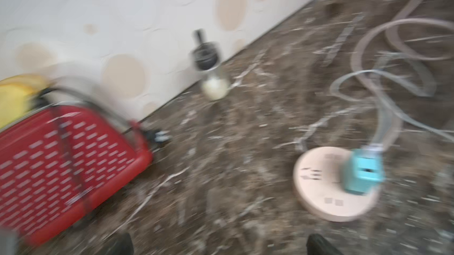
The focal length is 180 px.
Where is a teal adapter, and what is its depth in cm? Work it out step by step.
Pixel: (362, 170)
Opposite edges: (363, 149), (363, 194)
Span in the image = 194 - 149 = 45 px
True span ~ 5.7 cm
Distance = focal length * true span / span in the image = 180 * 5.7 / 45 = 22.8 cm
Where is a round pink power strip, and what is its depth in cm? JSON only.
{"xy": [324, 198], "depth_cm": 25.1}
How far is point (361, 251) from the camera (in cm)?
23.4
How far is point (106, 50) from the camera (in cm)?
40.0
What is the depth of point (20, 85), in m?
0.284
